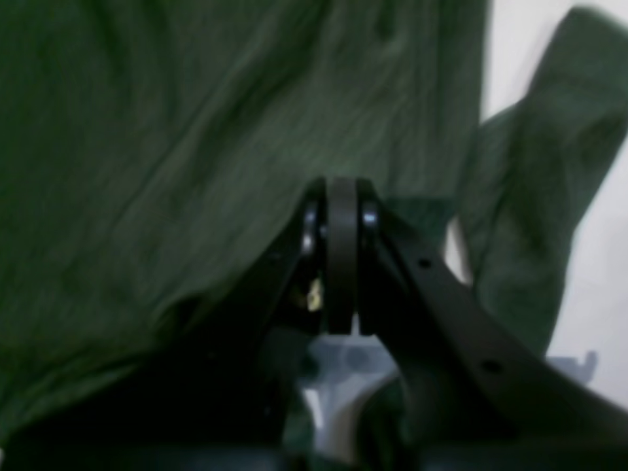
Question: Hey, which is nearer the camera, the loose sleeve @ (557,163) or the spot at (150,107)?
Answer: The loose sleeve @ (557,163)

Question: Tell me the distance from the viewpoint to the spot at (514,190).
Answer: 12.9 centimetres

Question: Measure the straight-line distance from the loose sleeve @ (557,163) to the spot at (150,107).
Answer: 15.2 centimetres

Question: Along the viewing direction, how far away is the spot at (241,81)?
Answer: 13.4 centimetres

